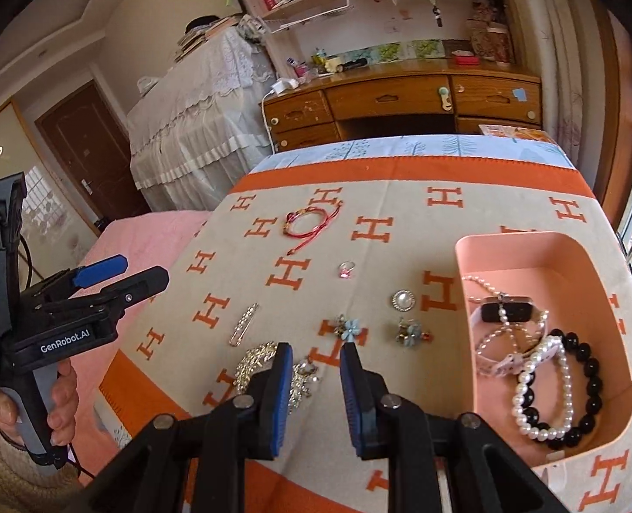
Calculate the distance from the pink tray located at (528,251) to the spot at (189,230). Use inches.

Somewhere around 34.2 inches.

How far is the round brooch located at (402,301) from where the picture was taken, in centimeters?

It's 22.5 centimeters away.

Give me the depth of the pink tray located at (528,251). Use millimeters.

Estimated at 181 millimeters.

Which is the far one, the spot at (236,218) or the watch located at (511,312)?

Farther: the spot at (236,218)

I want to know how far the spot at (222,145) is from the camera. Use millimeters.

Looks like 1242 millimeters.

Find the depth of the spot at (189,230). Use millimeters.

It's about 805 millimeters away.

